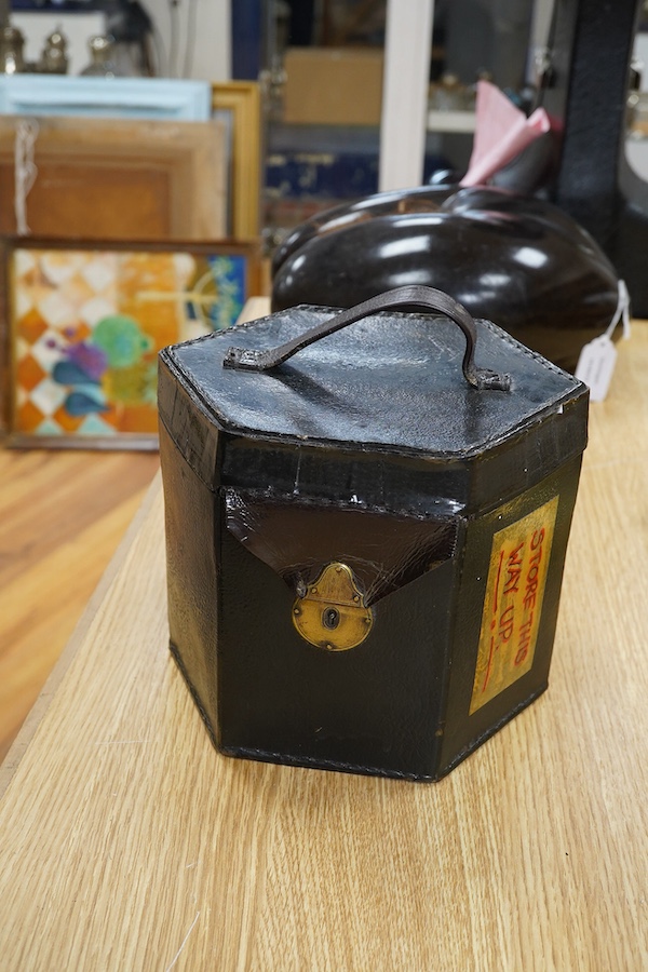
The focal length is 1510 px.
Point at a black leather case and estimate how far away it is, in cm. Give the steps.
Pixel: (375, 526)
Edge pixels: (340, 768), (392, 301)
Apparent size = √((392 - 340)² + (768 - 301)²) = 470 px
True size ≈ 20.4 cm
Depth = focal length · true size / apparent size = 1510 · 20.4 / 470 = 65.5 cm
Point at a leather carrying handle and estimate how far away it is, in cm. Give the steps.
Pixel: (372, 308)
Edge pixels: (229, 349), (475, 329)
Apparent size = √((475 - 229)² + (349 - 329)²) = 247 px
True size ≈ 11.0 cm
Depth = focal length · true size / apparent size = 1510 · 11.0 / 247 = 67.2 cm
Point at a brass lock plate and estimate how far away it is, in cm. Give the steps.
Pixel: (333, 610)
Edge pixels: (332, 563), (334, 650)
Apparent size = √((334 - 332)² + (650 - 563)²) = 87 px
True size ≈ 3.7 cm
Depth = focal length · true size / apparent size = 1510 · 3.7 / 87 = 64.2 cm
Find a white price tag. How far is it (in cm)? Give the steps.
Pixel: (597, 366)
Edge pixels: (593, 401), (602, 334)
Apparent size = √((602 - 593)² + (401 - 334)²) = 68 px
True size ≈ 4.7 cm
Depth = focal length · true size / apparent size = 1510 · 4.7 / 68 = 104.4 cm
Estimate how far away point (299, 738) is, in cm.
68.4
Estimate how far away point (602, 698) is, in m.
0.75
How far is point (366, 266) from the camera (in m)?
0.98
